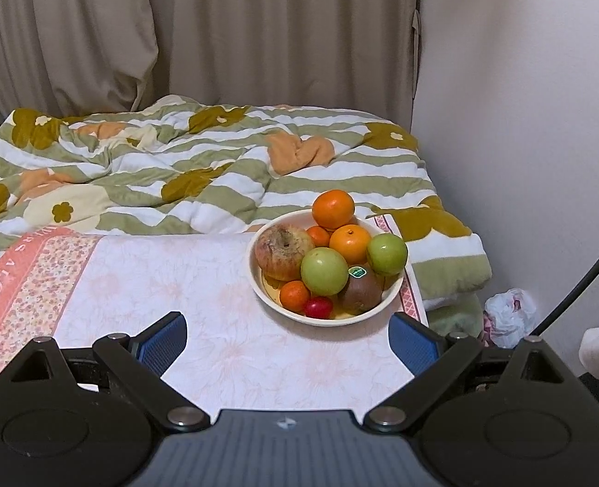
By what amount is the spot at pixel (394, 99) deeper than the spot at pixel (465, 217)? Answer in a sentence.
Subtracting the depth of the spot at pixel (465, 217) from that of the spot at pixel (394, 99) gives 38.9cm.
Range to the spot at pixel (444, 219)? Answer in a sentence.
The z-distance from the camera to the spot at pixel (444, 219) is 67.6cm.
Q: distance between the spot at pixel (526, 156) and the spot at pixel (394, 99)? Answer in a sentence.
A straight line from the spot at pixel (526, 156) to the spot at pixel (394, 99) would be 85.7cm long.
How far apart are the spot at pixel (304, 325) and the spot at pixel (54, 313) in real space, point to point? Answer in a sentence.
The actual distance between the spot at pixel (304, 325) and the spot at pixel (54, 313) is close to 34.0cm.
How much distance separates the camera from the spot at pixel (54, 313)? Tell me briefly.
The spot at pixel (54, 313) is at a depth of 37.8cm.
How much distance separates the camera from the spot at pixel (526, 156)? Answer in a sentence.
The distance between the lens and the spot at pixel (526, 156) is 70.1cm.
